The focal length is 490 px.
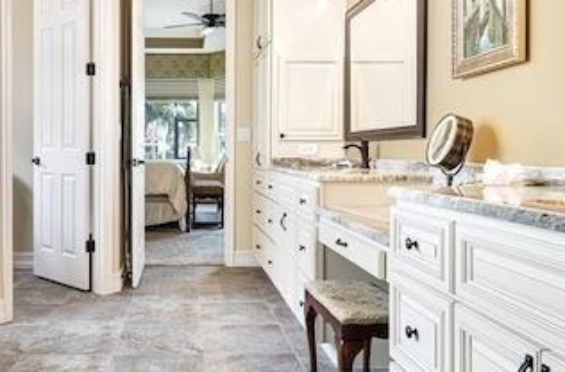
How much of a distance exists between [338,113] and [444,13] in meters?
1.29

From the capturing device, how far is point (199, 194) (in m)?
6.30

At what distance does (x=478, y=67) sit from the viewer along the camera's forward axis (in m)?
2.08

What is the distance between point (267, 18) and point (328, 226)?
199cm

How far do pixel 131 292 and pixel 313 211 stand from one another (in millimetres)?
1596

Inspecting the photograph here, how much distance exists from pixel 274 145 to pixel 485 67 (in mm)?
1734

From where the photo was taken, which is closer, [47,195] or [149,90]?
[47,195]

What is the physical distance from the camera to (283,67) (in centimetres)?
350

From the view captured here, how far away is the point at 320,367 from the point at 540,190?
4.13 ft

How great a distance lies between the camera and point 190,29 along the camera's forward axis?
7.99 meters

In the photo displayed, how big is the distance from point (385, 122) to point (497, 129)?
98 centimetres

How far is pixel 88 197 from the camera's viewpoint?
3141 mm

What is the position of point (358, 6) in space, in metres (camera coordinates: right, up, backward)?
(0.45, 1.16, -3.30)

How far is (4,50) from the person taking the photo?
2508 millimetres

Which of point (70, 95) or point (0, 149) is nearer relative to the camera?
point (0, 149)

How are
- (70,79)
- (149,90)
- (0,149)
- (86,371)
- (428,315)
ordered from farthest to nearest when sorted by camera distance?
(149,90) > (70,79) > (0,149) > (86,371) > (428,315)

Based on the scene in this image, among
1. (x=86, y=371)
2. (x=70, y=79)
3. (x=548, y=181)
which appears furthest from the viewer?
(x=70, y=79)

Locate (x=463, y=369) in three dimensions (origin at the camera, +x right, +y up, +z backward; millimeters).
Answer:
(383, -408, -1210)

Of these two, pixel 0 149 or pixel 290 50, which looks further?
pixel 290 50

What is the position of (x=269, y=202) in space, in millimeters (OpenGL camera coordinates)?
(-128, -120, -3525)

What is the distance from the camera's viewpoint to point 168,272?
3925 mm

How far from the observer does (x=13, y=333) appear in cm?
239

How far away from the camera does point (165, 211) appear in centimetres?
594
